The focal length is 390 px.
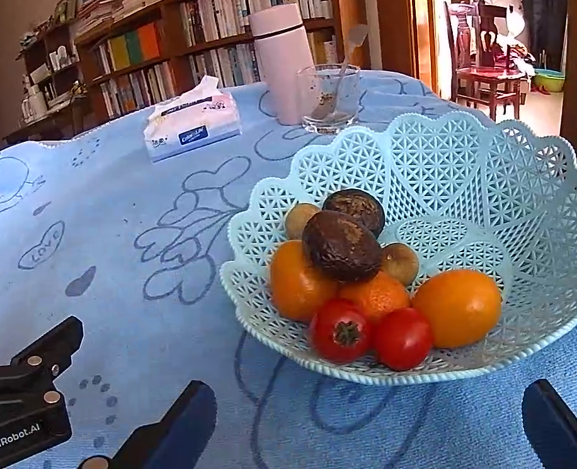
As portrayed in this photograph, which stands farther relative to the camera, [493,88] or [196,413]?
[493,88]

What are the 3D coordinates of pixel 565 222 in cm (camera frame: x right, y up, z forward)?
(15.3, 1.1, 17.7)

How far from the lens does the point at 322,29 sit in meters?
1.246

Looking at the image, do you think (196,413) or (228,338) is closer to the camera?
(196,413)

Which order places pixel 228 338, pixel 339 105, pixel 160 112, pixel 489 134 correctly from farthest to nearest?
pixel 160 112 > pixel 339 105 > pixel 489 134 > pixel 228 338

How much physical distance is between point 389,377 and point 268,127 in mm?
430

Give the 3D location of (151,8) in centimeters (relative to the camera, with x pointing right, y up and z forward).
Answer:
(-65.8, 101.0, 145.4)

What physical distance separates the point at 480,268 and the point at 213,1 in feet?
5.311

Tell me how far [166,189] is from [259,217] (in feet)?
0.651

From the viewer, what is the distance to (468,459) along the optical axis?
4.74 inches

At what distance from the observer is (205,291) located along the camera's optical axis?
255mm

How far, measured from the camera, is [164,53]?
164.5cm

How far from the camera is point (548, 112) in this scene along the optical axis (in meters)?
2.657

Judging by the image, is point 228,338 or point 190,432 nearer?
point 190,432

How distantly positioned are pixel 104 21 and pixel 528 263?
2.148 m

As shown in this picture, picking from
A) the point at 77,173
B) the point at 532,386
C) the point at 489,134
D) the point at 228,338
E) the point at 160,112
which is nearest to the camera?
the point at 532,386

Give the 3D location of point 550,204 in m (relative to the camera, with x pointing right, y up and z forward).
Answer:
(0.154, 0.022, 0.193)

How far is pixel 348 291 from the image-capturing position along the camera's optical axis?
0.177 metres

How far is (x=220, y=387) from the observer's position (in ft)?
0.622

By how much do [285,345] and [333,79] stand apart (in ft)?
1.197

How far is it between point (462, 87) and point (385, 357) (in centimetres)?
295.3

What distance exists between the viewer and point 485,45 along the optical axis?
8.248 ft

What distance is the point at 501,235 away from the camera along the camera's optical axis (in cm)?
21.8
